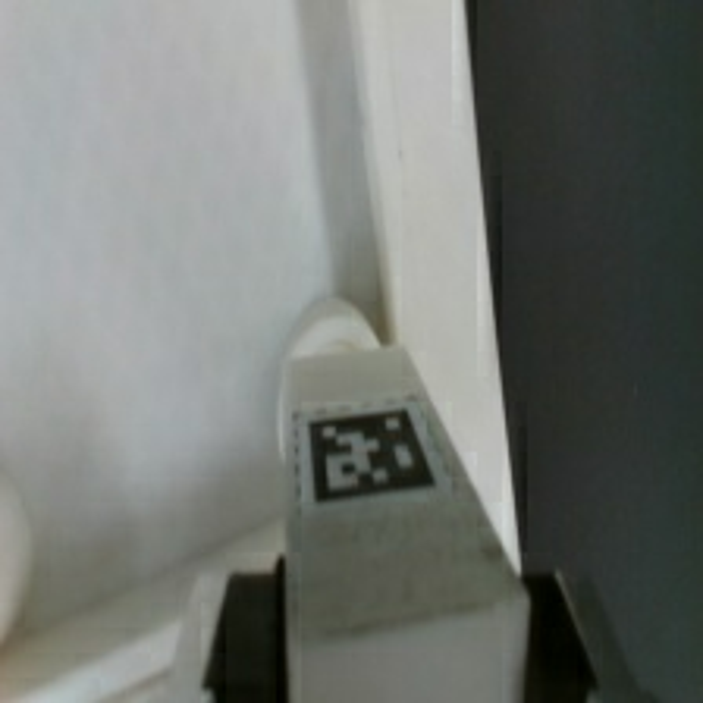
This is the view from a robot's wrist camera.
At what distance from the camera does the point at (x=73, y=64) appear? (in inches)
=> Maybe 5.8 inches.
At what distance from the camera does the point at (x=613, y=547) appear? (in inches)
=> Maybe 7.0 inches.
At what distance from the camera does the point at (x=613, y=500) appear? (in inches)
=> Maybe 7.0 inches.
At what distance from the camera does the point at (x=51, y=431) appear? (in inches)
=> Maybe 6.1 inches.
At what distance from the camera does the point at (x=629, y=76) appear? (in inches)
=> Maybe 6.5 inches.
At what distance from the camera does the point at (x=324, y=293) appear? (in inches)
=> Maybe 6.3 inches.
